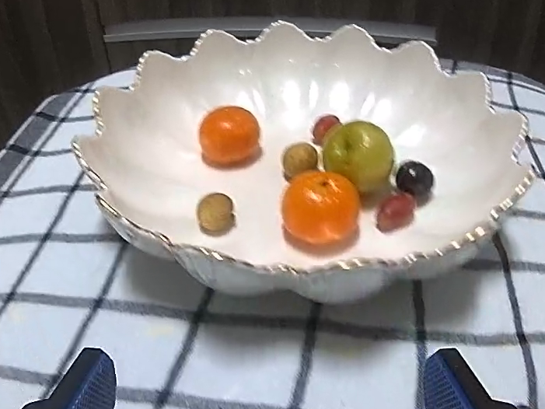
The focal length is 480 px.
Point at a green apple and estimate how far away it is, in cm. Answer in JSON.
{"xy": [358, 152], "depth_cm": 28.6}
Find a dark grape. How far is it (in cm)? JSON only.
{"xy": [413, 178], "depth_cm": 29.6}
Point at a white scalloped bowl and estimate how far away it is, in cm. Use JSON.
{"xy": [445, 87], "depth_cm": 34.2}
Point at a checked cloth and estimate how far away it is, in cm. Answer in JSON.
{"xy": [196, 399], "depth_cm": 21.9}
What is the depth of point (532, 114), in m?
0.394
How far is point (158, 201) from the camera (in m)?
0.304
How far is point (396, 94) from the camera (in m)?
0.371
